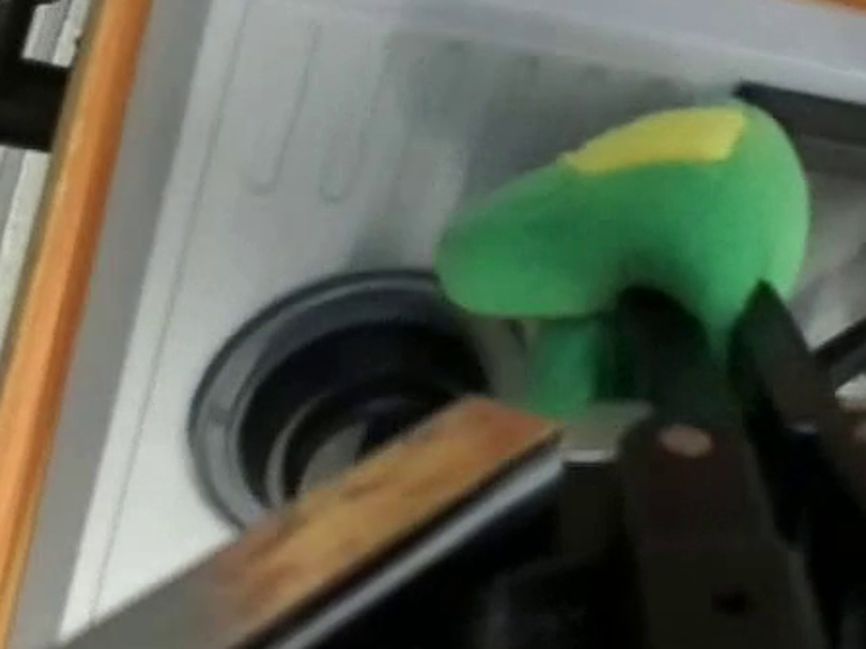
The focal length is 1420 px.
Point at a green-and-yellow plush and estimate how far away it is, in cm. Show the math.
Pixel: (671, 210)
Endpoints: (516, 319), (800, 168)
Size in pixels = sqrt((800 - 516)**2 + (319 - 168)**2) = 322 px
Real size ~ 3.6 cm
Depth = focal length * real size / size in pixels = 1420 * 3.6 / 322 = 15.9 cm
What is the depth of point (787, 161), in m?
0.161
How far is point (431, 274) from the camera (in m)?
0.188
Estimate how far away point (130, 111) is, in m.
0.172
